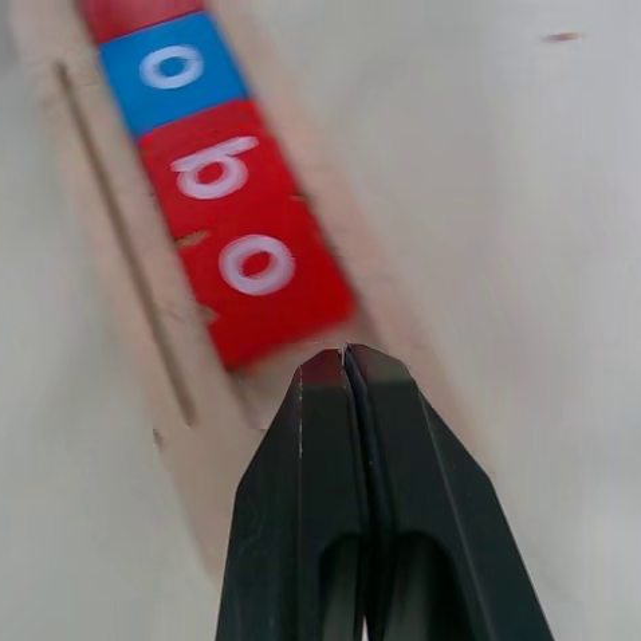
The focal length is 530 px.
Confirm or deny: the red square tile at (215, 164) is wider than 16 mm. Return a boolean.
true
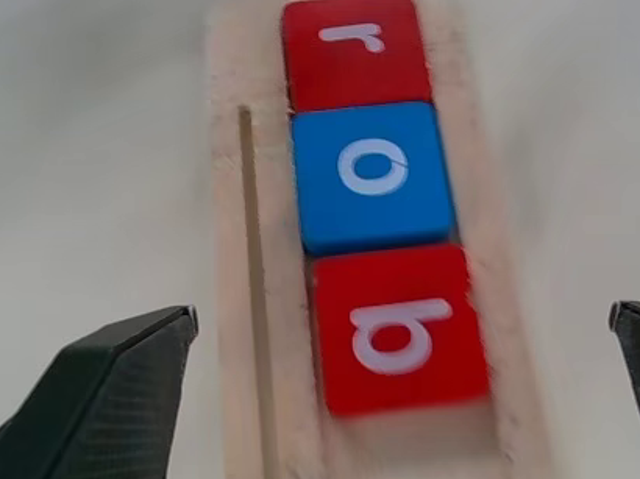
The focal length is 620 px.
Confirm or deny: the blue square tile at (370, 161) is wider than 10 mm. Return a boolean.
true
